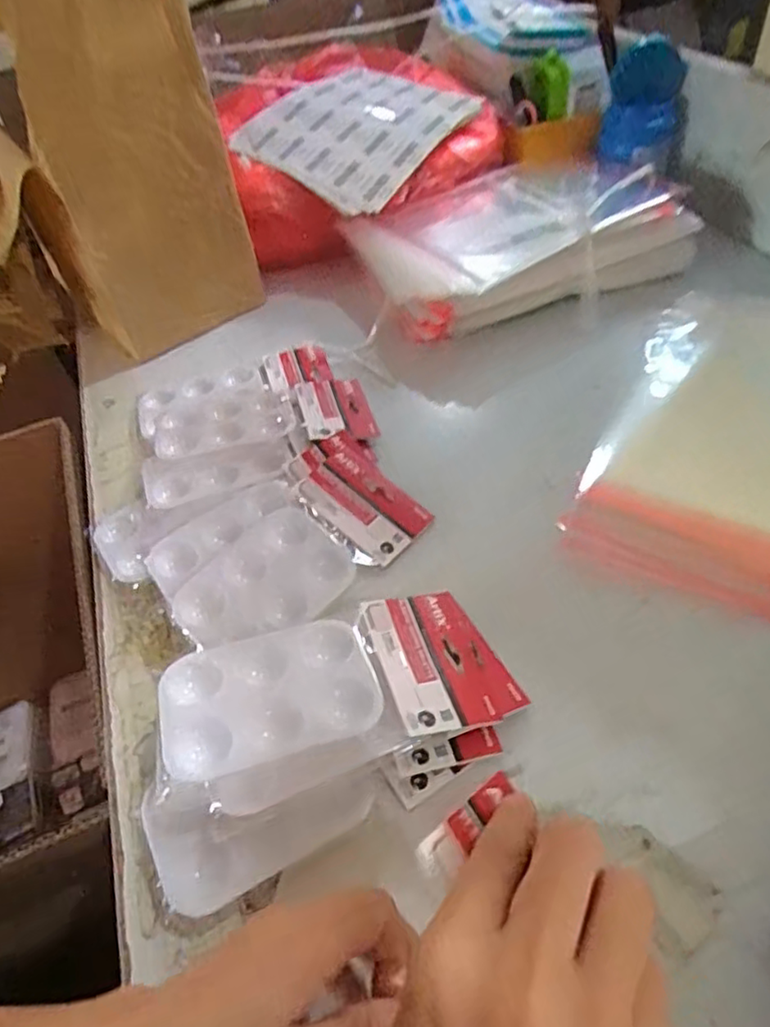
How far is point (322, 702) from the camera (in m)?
0.379
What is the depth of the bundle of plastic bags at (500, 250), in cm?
72.4
